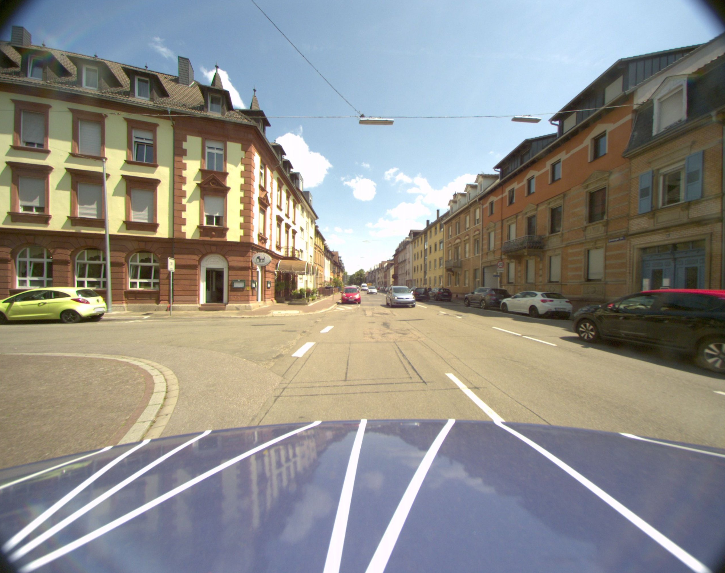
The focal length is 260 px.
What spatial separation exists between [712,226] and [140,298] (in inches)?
1030

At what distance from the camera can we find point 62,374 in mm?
5132

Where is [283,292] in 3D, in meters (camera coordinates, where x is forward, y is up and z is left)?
(23.88, -0.58, 7.27)

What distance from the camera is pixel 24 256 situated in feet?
45.2

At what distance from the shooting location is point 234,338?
334 inches

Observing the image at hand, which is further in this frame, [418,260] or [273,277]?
[418,260]

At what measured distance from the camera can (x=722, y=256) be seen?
9248mm

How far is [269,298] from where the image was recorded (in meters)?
19.7

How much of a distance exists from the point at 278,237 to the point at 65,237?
12371 millimetres

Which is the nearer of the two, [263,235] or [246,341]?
[246,341]

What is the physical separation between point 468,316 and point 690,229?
29.4 feet

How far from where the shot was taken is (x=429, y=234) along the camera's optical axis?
4631 cm

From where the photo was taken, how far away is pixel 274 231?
21273mm

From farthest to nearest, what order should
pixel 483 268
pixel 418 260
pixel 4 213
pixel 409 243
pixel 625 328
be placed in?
pixel 409 243
pixel 418 260
pixel 483 268
pixel 4 213
pixel 625 328

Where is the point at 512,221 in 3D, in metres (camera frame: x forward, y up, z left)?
(22.10, 5.56, -12.73)

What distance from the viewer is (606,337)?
6.45 m

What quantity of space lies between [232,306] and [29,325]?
7920mm

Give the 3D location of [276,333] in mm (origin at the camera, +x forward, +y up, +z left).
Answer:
(9359, -1686, 3096)

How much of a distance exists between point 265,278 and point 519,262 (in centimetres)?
1975

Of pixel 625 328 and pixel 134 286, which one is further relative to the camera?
pixel 134 286

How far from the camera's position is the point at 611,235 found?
43.2 ft

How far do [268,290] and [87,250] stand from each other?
975 cm

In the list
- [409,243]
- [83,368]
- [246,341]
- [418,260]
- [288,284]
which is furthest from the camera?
[409,243]
